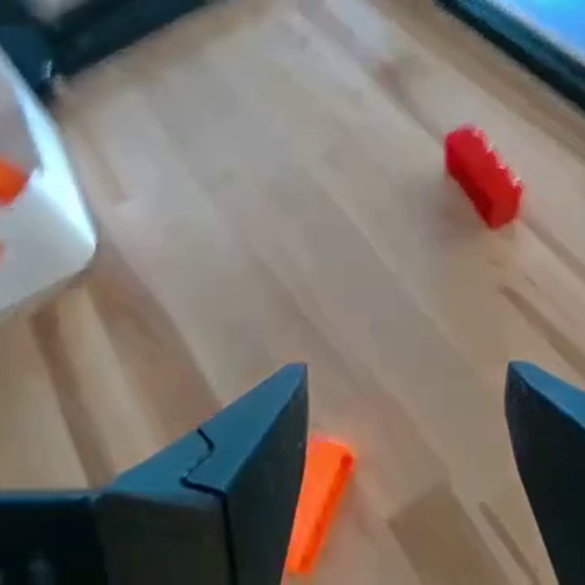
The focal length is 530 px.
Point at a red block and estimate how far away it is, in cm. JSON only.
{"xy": [476, 169], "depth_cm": 34.4}
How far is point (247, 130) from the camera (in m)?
0.430
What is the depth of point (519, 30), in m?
0.427
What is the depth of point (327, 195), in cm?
38.8
